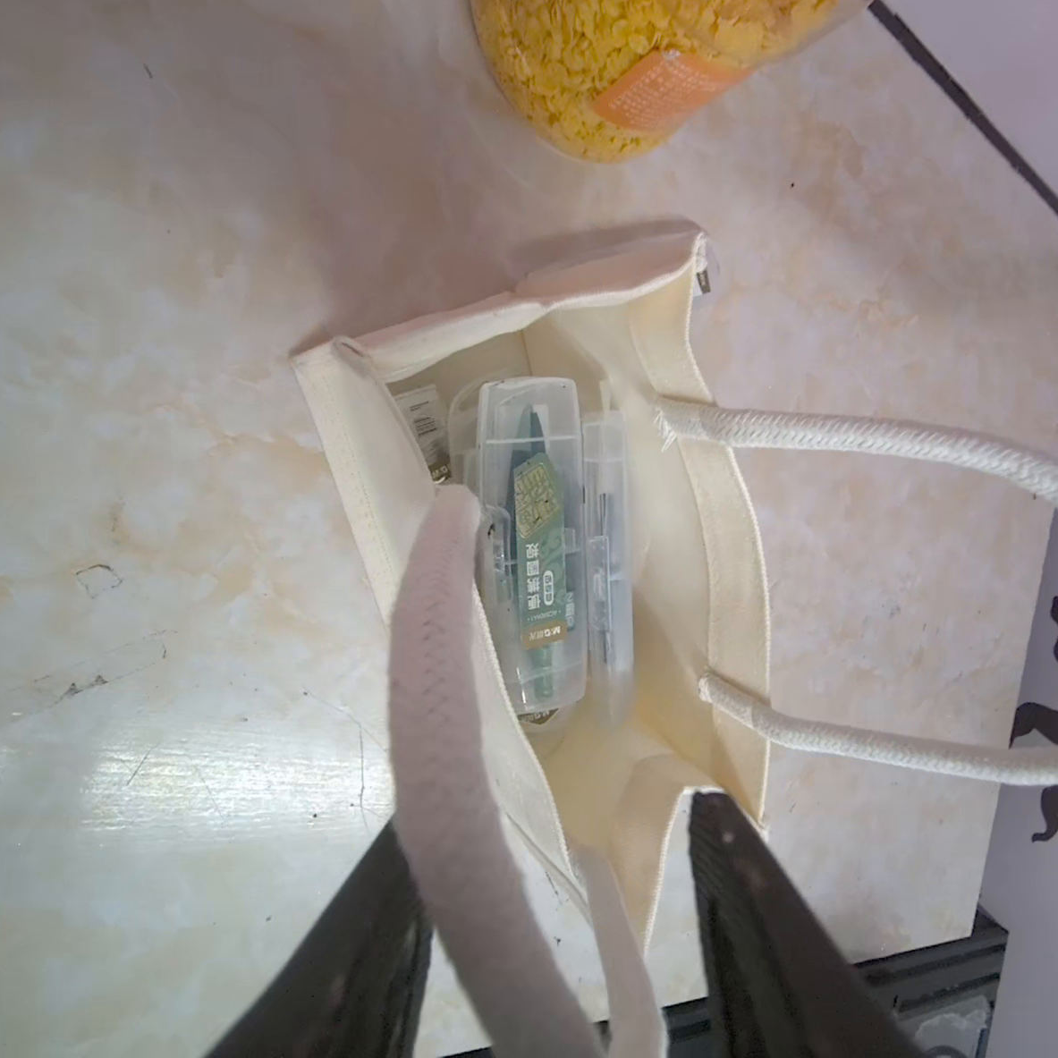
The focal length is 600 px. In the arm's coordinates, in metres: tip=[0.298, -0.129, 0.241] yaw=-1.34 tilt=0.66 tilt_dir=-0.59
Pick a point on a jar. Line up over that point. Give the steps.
Jar: pixel (613, 61)
Going straight down, the gripper lands at: (324, 595)
Error right in the picture ≈ 0.109 m
Error up in the picture ≈ 0.224 m
Picture right, in the arm's axes = (cos(yaw), sin(yaw)) = (cos(-1.34), sin(-1.34)) = (0.229, -0.973)
Picture up, in the arm's axes = (-sin(yaw), cos(yaw)) = (0.973, 0.229)
Move = error right × picture right + error up × picture up = 0.109 × (0.229, -0.973) + 0.224 × (0.973, 0.229) = (0.243, -0.055) m
Target = tip + move = (0.298, -0.129) + (0.243, -0.055) = (0.541, -0.184) m
Length of the move = √(0.243² + (-0.055)²) = 0.249 m
Lined up already (within 0.02 m)? 0.249 ≥ 0.02, so no
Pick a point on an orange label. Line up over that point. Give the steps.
Orange label: pixel (672, 83)
Going straight down, the gripper lands at: (324, 595)
Error right in the picture ≈ 0.133 m
Error up in the picture ≈ 0.215 m
Picture right, in the arm's axes = (cos(yaw), sin(yaw)) = (cos(-1.34), sin(-1.34)) = (0.229, -0.973)
Picture up, in the arm's axes = (-sin(yaw), cos(yaw)) = (0.973, 0.229)
Move = error right × picture right + error up × picture up = 0.133 × (0.229, -0.973) + 0.215 × (0.973, 0.229) = (0.240, -0.080) m
Target = tip + move = (0.298, -0.129) + (0.240, -0.080) = (0.538, -0.209) m
Length of the move = √(0.240² + (-0.080)²) = 0.253 m
Lined up already (within 0.02 m)? 0.253 ≥ 0.02, so no
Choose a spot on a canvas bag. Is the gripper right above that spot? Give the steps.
Canvas bag: pixel (702, 549)
Going straight down, the gripper lands at: (324, 595)
Error right in the picture ≈ 0.126 m
Error up in the picture ≈ 0.026 m
Picture right, in the arm's axes = (cos(yaw), sin(yaw)) = (cos(-1.34), sin(-1.34)) = (0.229, -0.973)
Picture up, in the arm's axes = (-sin(yaw), cos(yaw)) = (0.973, 0.229)
Move = error right × picture right + error up × picture up = 0.126 × (0.229, -0.973) + 0.026 × (0.973, 0.229) = (0.054, -0.117) m
Target = tip + move = (0.298, -0.129) + (0.054, -0.117) = (0.352, -0.246) m
Length of the move = √(0.054² + (-0.117)²) = 0.129 m
Lined up (within 0.02 m)? 0.129 ≥ 0.02, so no
